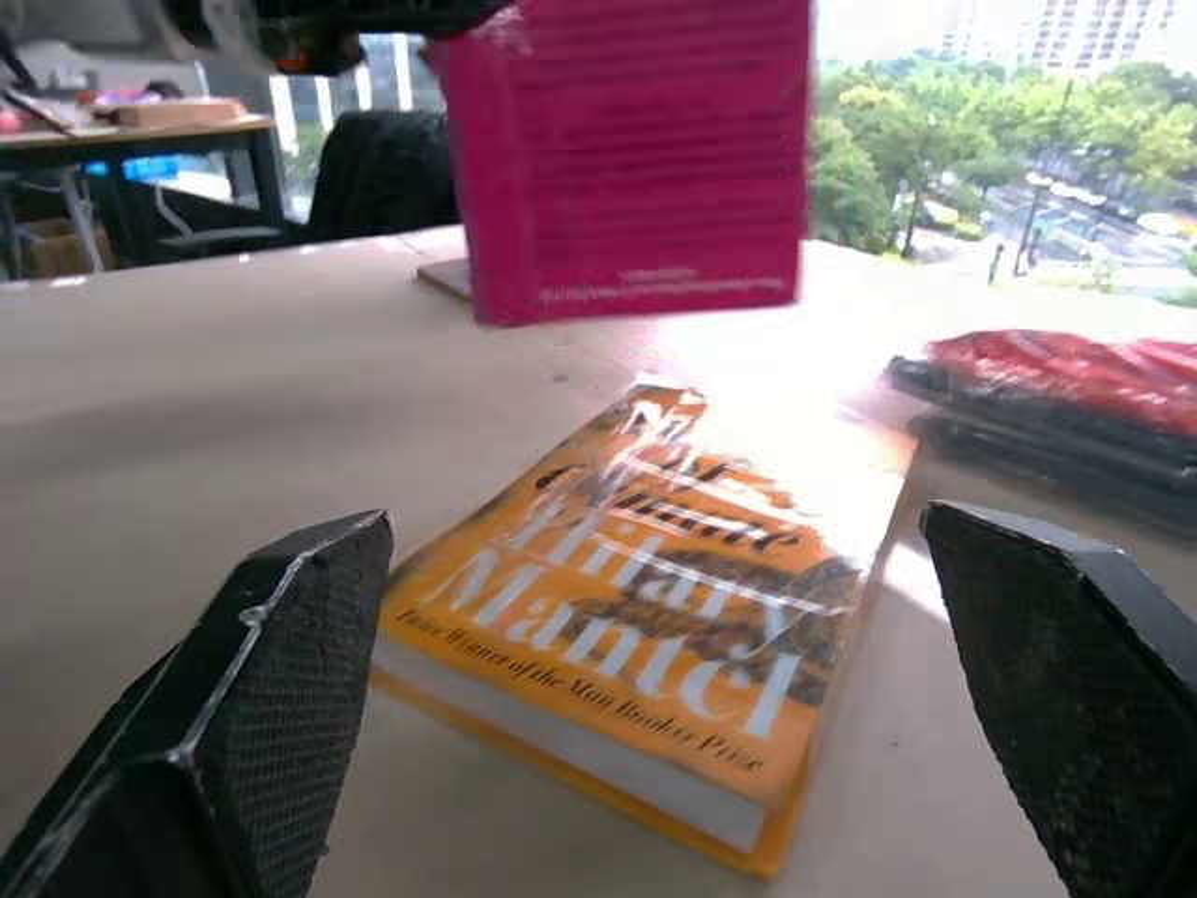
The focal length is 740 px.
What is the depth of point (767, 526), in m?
0.275
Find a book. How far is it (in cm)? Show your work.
Position in the image: (638, 618)
Opposite edges: (449, 532), (842, 658)
Apparent span = √((842 - 449)² + (658 - 532)²) = 413 px
Actual span ≈ 14.4 cm
Distance = focal length × actual span / apparent span = 740 × 14.4 / 413 = 25.8 cm
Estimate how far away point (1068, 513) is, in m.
0.328
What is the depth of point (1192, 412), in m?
0.299
